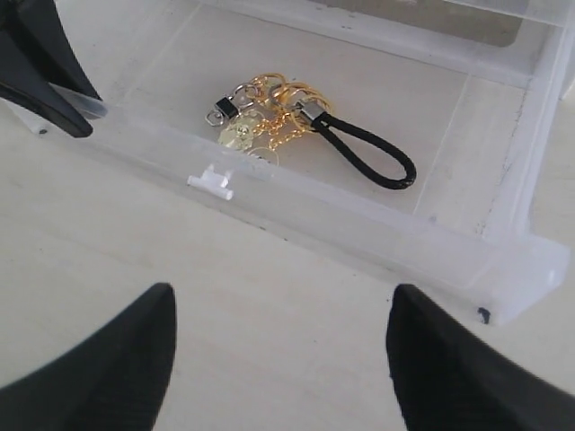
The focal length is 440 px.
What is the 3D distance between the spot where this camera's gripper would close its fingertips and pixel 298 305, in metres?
0.143

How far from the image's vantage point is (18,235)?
0.307 m

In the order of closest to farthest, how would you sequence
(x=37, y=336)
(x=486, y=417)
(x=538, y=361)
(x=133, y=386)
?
(x=486, y=417)
(x=133, y=386)
(x=538, y=361)
(x=37, y=336)

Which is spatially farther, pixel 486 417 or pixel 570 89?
pixel 570 89

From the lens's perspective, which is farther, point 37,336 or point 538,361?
point 37,336

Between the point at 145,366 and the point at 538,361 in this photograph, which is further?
the point at 538,361

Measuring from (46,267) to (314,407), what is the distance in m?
0.193

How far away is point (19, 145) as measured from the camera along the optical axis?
0.349 metres

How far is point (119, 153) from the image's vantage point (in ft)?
1.092

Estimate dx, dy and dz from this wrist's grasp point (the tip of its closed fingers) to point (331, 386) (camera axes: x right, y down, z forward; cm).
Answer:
(2.4, 6.8, 11.6)

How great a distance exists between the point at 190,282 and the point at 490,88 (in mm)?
246

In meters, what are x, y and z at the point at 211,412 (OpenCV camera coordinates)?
(-0.039, 0.114, 0.237)

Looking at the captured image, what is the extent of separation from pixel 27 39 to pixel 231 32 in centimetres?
18.4

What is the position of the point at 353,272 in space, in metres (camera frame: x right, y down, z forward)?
(0.041, 0.045, 0.266)

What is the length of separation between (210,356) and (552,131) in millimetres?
263

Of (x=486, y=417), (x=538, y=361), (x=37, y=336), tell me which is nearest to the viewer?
(x=486, y=417)

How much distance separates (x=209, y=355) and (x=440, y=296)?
0.443 feet

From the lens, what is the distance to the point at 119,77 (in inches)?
14.73

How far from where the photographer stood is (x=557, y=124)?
30.1cm

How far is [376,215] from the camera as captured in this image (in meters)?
0.283

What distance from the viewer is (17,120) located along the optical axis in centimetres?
36.2

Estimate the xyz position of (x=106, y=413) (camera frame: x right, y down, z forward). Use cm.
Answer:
(-3.0, 3.6, 7.6)

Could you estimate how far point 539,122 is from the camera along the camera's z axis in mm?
302

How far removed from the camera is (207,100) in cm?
35.0

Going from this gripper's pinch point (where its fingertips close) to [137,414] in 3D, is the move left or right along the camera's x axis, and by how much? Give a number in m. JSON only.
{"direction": "left", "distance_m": 0.030}

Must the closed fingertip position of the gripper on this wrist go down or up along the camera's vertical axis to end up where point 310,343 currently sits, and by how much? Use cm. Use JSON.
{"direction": "down", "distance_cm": 5.0}

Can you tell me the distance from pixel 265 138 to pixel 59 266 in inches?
6.39
